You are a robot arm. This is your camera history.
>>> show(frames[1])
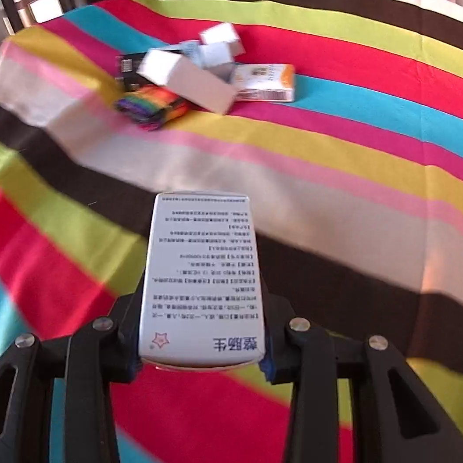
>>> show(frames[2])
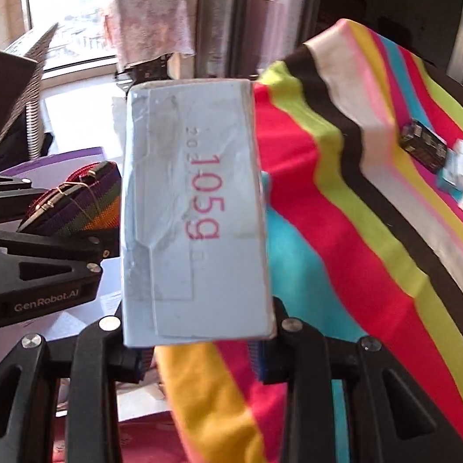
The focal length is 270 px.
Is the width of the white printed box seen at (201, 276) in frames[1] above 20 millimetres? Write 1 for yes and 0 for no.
1

